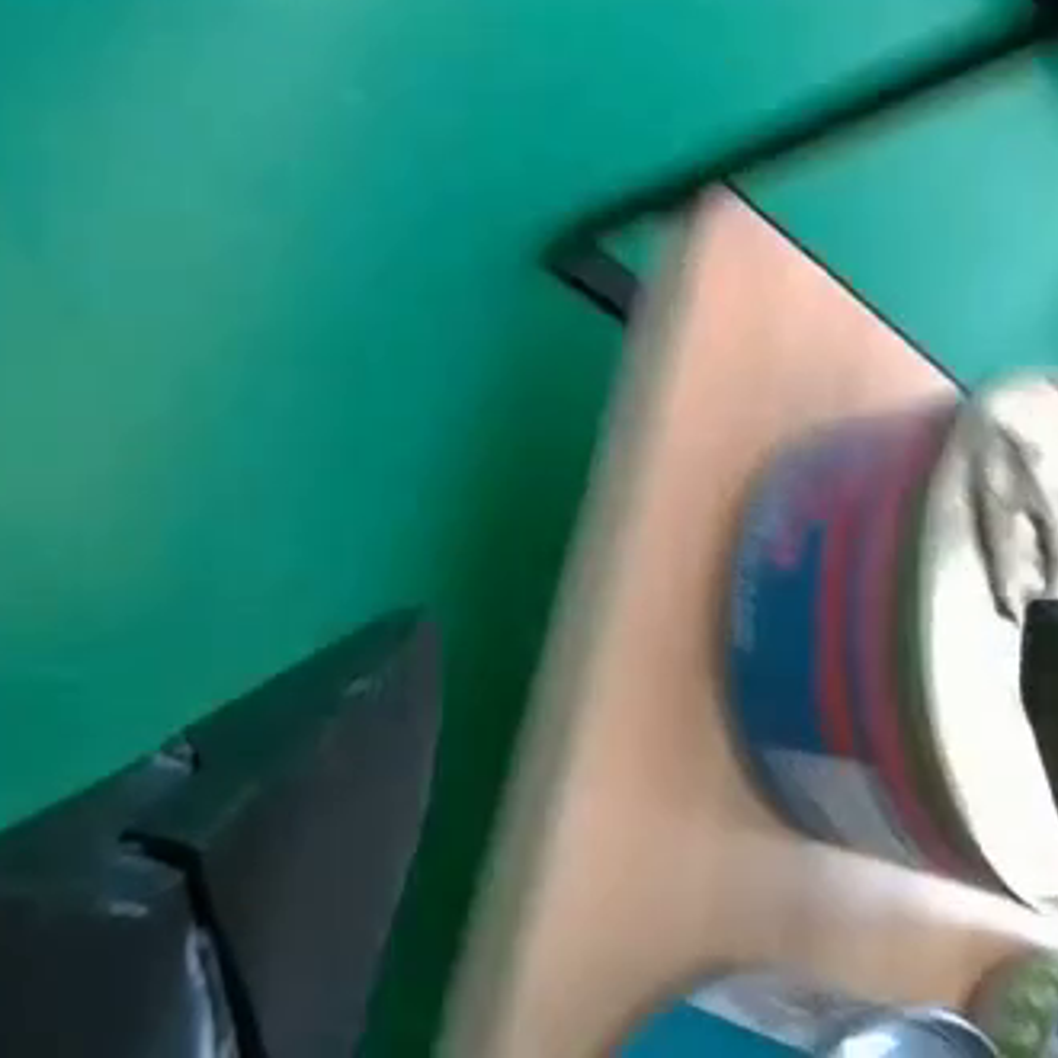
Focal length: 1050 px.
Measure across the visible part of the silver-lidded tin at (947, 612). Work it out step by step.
True size ≈ 8.2 cm
Edges: (872, 850), (1022, 376)
Size in the image = √((1022 − 872)² + (850 − 376)²) = 497 px
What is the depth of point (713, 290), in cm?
18.5
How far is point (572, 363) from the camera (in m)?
0.220
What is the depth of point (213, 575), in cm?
16.7
